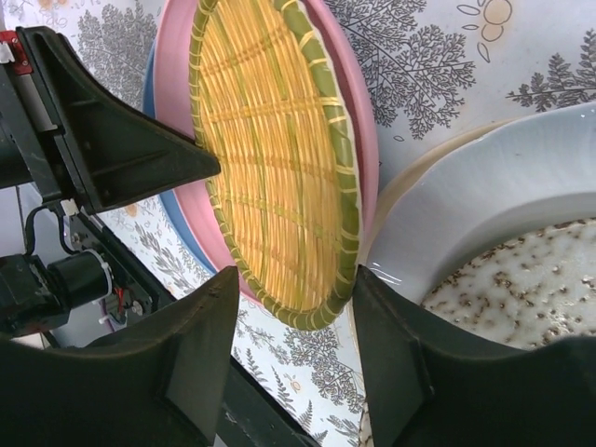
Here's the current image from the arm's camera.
Query: whether the point at (455, 345) is farther from the viewer than the point at (296, 258)
Result: No
Query: Tell me the distance from the camera to the point at (108, 338). Measure in m.
Result: 0.078
Query: Distance of the point at (108, 338) relative to the point at (296, 258)? Measure in m.
Result: 0.131
